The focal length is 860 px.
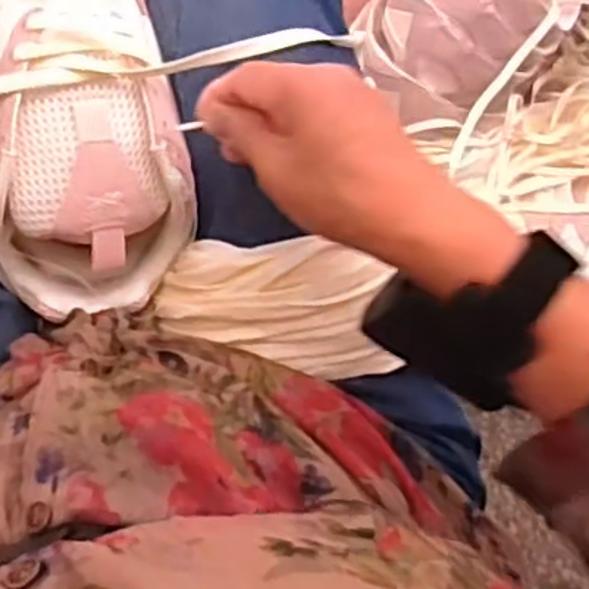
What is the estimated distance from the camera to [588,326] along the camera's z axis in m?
0.31

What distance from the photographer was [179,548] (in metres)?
0.27

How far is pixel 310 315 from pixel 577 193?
0.52 metres

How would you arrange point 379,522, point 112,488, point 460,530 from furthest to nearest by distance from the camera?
1. point 460,530
2. point 112,488
3. point 379,522

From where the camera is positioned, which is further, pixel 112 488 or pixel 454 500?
pixel 454 500

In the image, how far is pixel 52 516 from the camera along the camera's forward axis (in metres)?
0.33

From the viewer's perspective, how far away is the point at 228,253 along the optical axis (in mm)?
430

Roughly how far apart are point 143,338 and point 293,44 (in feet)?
0.54

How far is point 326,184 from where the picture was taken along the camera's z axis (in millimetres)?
337

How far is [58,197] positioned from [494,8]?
475mm

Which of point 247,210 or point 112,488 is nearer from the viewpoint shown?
point 112,488

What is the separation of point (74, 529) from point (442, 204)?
0.18 meters

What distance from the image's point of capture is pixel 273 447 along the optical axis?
1.154 ft

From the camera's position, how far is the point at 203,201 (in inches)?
17.37

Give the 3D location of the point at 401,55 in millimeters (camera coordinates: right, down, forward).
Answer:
(97, -217, 766)

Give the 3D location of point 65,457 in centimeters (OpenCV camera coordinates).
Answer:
(-8.8, 6.2, 34.0)

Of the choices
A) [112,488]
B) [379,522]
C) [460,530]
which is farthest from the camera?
[460,530]

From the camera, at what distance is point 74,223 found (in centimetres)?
40.5

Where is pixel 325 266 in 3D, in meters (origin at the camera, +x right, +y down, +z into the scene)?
(0.015, -0.014, 0.417)

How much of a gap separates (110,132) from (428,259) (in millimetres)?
169

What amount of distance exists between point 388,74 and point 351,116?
17.42 inches

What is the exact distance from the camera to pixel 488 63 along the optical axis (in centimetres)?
74.9

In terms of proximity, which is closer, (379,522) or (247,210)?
(379,522)
